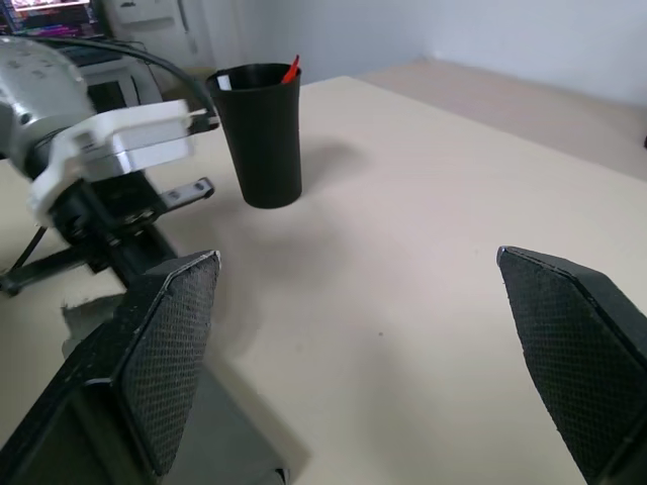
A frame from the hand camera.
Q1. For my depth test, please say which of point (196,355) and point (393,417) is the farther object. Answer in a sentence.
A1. Between point (196,355) and point (393,417), the more distant from the lens is point (393,417).

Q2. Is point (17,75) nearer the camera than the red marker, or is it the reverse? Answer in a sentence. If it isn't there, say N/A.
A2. Measured from the camera, the closer of point (17,75) and the red marker is point (17,75).

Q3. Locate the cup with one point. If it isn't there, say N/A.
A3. (262,131)

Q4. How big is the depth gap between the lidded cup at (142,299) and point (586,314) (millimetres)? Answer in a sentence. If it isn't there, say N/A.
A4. N/A

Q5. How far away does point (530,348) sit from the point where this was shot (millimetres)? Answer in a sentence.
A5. Seen from the camera, point (530,348) lies at a depth of 86 mm.

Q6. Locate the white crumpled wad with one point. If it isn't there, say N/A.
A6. N/A

